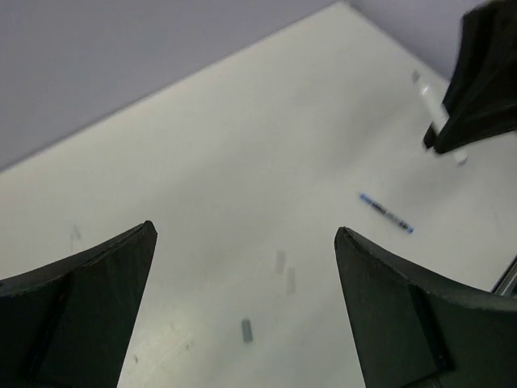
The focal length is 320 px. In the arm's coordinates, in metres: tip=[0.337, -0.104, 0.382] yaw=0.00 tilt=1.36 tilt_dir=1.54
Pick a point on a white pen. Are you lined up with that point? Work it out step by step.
White pen: at (437, 111)
Going straight down, the gripper lands at: (228, 320)
Offset right in the image ~ 0.183 m
Offset up in the image ~ 0.157 m
Image right, in the arm's axes = (cos(yaw), sin(yaw)) = (cos(0.00), sin(0.00)) = (1.000, 0.000)
Image up, in the arm's axes = (-sin(yaw), cos(yaw)) = (0.000, 1.000)
Move = offset right * image right + offset up * image up = 0.183 * (1.000, 0.000) + 0.157 * (0.000, 1.000) = (0.183, 0.157) m
Target = tip + move = (0.337, -0.104) + (0.183, 0.157) = (0.520, 0.053) m
Length of the move = sqrt(0.183**2 + 0.157**2) = 0.241 m
Lined up (within 0.02 m)? 0.241 >= 0.02, so no
